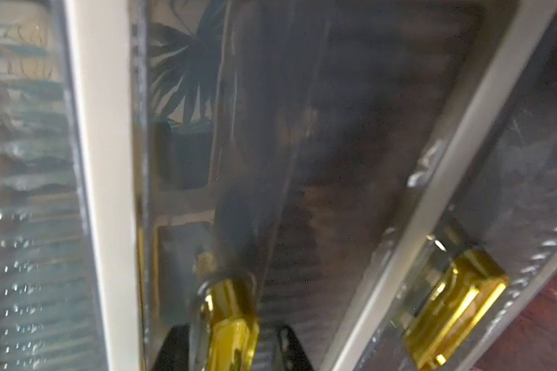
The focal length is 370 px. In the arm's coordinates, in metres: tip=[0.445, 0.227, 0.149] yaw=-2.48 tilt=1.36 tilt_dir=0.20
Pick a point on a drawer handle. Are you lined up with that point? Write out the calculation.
Drawer handle: at (224, 356)
Where the gripper would land if lowered vertically: (228, 343)
Offset right in the image ≈ 0.008 m
Offset up in the image ≈ 0.002 m
Image right, in the arm's axes = (cos(yaw), sin(yaw)) = (cos(-2.48), sin(-2.48)) = (-0.789, -0.614)
Image up, in the arm's axes = (-sin(yaw), cos(yaw)) = (0.614, -0.789)
Move = offset right * image right + offset up * image up = 0.008 * (-0.789, -0.614) + 0.002 * (0.614, -0.789) = (-0.005, -0.006) m
Goal = tip + move = (0.445, 0.227) + (-0.005, -0.006) = (0.440, 0.221) m
Distance to move = sqrt((-0.005)^2 + (-0.006)^2) = 0.008 m
Lined up (within 0.02 m)? 0.008 < 0.02, so yes
